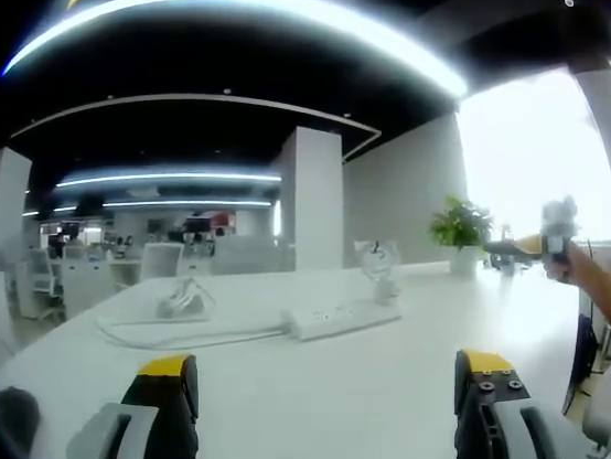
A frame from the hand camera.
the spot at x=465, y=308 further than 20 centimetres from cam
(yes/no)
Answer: Yes.
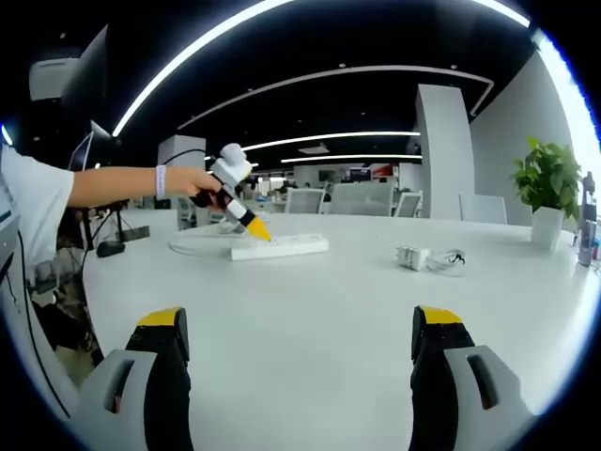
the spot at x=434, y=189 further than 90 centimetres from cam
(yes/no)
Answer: Yes.
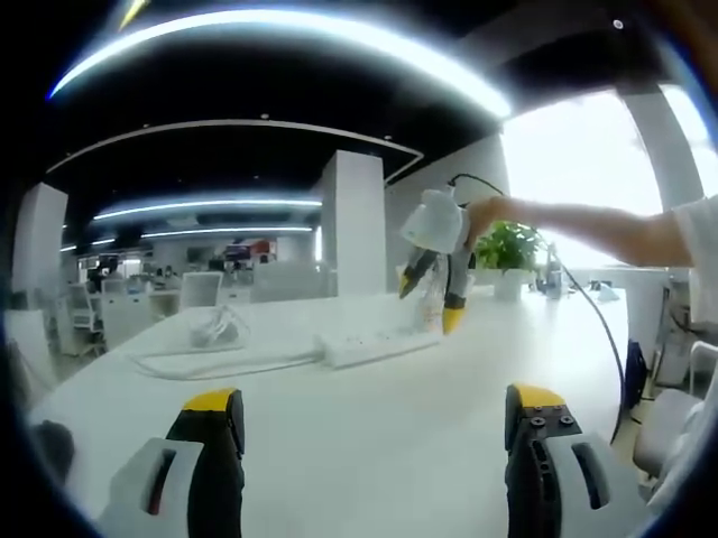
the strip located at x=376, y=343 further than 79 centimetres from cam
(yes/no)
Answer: No.
